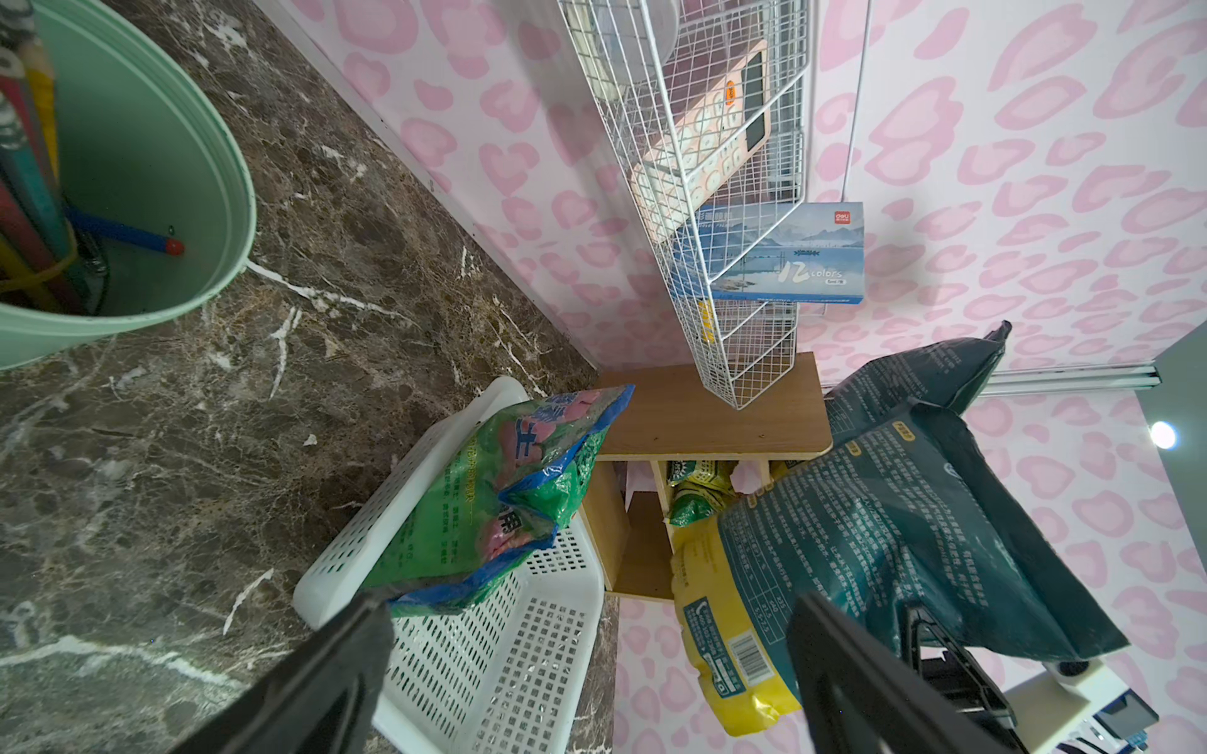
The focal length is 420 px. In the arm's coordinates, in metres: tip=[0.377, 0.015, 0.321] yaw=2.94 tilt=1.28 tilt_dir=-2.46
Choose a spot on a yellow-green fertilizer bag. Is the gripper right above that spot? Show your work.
Yellow-green fertilizer bag: at (492, 511)
Going straight down, the gripper lands at: (62, 578)
Error right in the picture ≈ 0.155 m
Error up in the picture ≈ 0.037 m
Picture right, in the arm's axes = (cos(yaw), sin(yaw)) = (cos(2.94), sin(2.94)) = (-0.980, 0.200)
Picture up, in the arm's axes = (-sin(yaw), cos(yaw)) = (-0.200, -0.980)
Move = error right × picture right + error up × picture up = 0.155 × (-0.980, 0.200) + 0.037 × (-0.200, -0.980) = (-0.159, -0.005) m
New position = tip + move = (0.377, 0.015) + (-0.159, -0.005) = (0.218, 0.010) m
Length of the move = √((-0.159)² + (-0.005)²) = 0.159 m
Lined up (within 0.02 m)? 0.159 ≥ 0.02, so no
